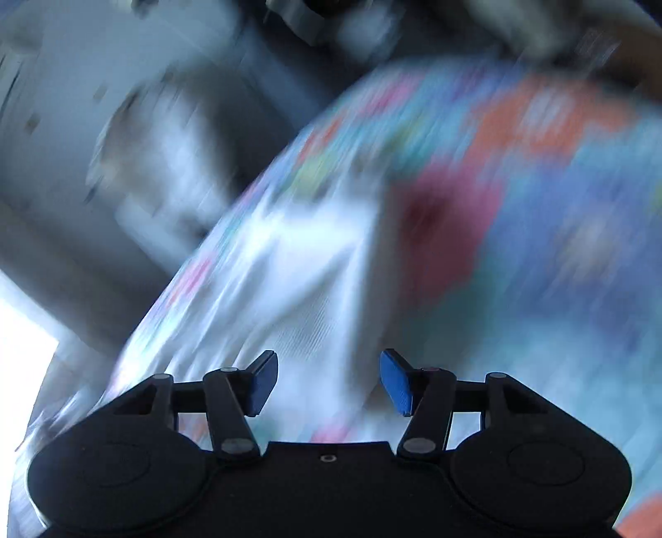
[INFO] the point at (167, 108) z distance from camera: 82.1 cm
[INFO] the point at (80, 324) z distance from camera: 112.2 cm
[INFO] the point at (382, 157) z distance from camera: 38.3 cm
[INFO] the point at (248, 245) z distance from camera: 57.9 cm
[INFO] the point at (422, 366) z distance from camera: 19.4 cm
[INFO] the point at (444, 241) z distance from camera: 23.7 cm
